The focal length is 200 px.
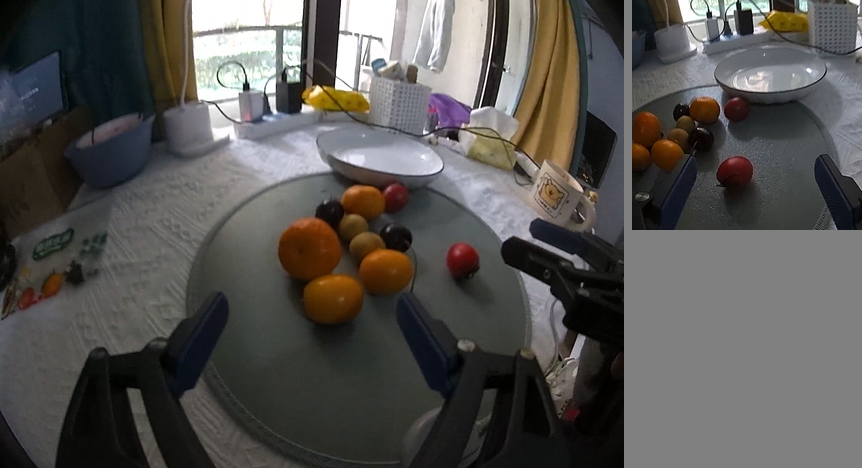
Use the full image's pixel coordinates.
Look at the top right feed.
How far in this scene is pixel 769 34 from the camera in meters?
0.494

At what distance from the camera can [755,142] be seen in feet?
0.739

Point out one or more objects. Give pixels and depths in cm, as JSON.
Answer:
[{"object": "round grey mat", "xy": [758, 215], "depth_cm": 15.5}, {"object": "lone red fruit", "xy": [734, 171], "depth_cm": 16.6}, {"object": "empty white bowl", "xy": [769, 74], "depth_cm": 33.9}]

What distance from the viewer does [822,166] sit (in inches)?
3.97

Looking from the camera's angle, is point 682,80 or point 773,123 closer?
point 773,123

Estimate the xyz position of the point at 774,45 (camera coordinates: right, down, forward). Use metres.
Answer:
(0.066, -0.171, 0.470)

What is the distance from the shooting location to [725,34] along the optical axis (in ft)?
1.639

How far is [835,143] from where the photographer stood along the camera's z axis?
20.7cm

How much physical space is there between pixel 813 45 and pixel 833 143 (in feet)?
0.861

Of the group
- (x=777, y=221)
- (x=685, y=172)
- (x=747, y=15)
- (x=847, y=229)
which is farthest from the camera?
(x=747, y=15)

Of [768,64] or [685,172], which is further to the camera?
[768,64]

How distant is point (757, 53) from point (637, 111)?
0.246 metres

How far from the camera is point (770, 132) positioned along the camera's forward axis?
23.5 cm

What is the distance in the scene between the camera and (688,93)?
0.330 m

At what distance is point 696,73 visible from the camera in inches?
15.58

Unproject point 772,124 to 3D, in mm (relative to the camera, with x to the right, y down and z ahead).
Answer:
(31, 12, 245)

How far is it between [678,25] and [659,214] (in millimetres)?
535

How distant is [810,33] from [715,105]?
0.300 metres
